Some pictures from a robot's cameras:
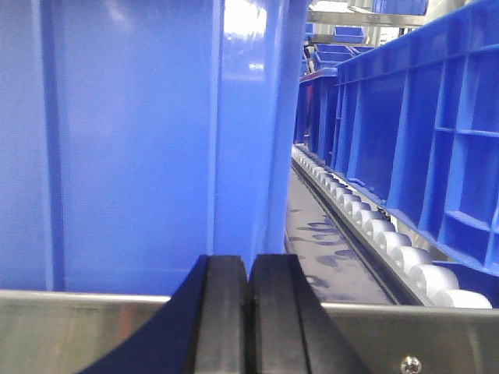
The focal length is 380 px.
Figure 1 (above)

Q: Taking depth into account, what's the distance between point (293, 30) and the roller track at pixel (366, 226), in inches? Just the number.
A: 10.1
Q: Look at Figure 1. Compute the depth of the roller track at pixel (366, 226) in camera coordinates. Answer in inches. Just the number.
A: 15.7
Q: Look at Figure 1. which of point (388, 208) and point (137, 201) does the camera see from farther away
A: point (388, 208)
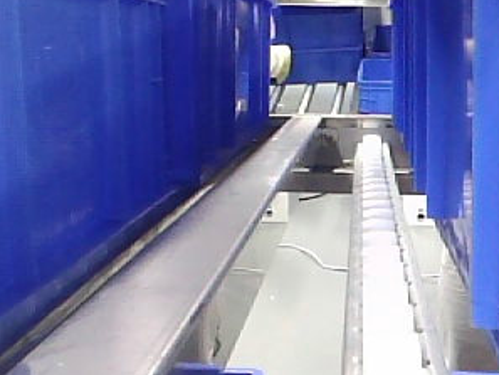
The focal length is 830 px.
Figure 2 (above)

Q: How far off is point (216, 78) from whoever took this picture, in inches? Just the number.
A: 27.4
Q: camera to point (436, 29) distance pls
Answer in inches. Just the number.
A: 17.4
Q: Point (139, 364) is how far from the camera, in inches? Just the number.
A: 10.9
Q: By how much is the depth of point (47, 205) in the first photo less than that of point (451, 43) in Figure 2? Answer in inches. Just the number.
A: 8.9
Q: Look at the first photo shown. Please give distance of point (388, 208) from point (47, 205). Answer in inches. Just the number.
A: 11.8
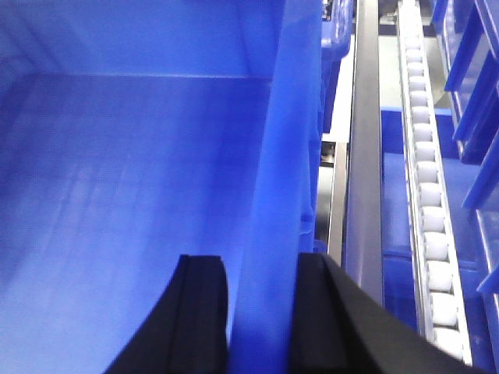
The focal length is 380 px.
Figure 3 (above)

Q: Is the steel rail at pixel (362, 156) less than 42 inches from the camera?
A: Yes
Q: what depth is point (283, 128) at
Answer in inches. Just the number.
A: 6.5
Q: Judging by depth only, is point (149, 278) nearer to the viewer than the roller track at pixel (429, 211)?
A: Yes
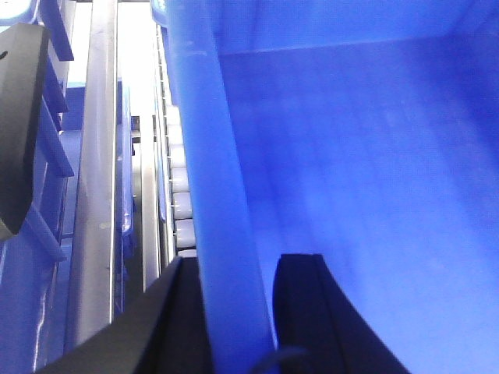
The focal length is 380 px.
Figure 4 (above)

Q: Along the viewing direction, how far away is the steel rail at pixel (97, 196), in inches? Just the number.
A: 14.9
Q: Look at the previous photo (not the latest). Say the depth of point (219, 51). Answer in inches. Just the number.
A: 13.1
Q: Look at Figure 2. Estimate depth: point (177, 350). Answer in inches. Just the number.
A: 11.6
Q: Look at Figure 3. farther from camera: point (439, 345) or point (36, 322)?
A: point (439, 345)
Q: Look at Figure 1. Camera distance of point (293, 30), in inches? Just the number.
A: 7.9
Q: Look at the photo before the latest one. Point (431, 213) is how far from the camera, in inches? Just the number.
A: 18.0
